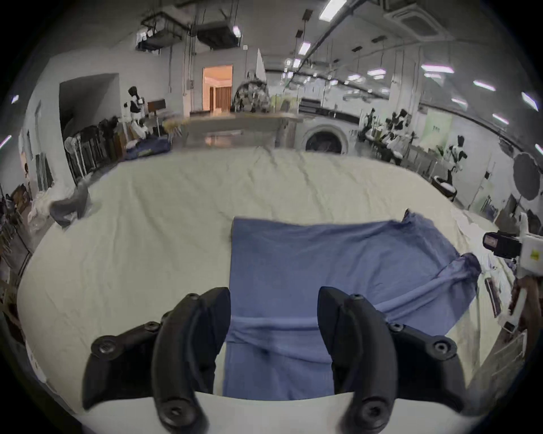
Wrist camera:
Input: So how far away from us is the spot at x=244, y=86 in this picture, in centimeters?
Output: Approx. 89.7 cm
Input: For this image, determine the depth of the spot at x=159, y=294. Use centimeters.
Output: Approx. 18.9 cm
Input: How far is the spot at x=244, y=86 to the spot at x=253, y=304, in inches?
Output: Approx. 50.4 in
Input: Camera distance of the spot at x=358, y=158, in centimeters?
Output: Approx. 85.0 cm
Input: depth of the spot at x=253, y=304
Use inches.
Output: Approx. 8.1 in
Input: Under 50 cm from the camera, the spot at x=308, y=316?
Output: Yes
